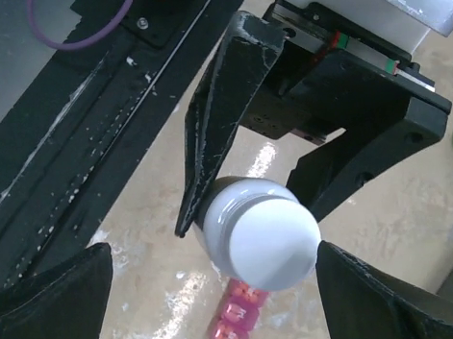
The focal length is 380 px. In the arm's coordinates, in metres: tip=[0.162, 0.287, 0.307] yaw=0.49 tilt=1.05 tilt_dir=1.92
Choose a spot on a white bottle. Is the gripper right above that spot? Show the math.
White bottle: at (258, 233)
Spot straight below the gripper: (203, 252)
Gap right in the picture ≈ 0.017 m
Gap up in the picture ≈ 0.007 m
Picture right, in the arm's axes = (cos(yaw), sin(yaw)) = (cos(0.49), sin(0.49)) = (0.882, 0.471)
Picture up, in the arm's axes = (-sin(yaw), cos(yaw)) = (-0.471, 0.882)
Move = gap right · picture right + gap up · picture up = 0.017 · (0.882, 0.471) + 0.007 · (-0.471, 0.882) = (0.012, 0.014) m
Goal = tip + move = (0.162, 0.287) + (0.012, 0.014) = (0.174, 0.301) m
Length of the move = √(0.012² + 0.014²) = 0.018 m
Lined up (within 0.02 m)? 0.018 < 0.02, so yes
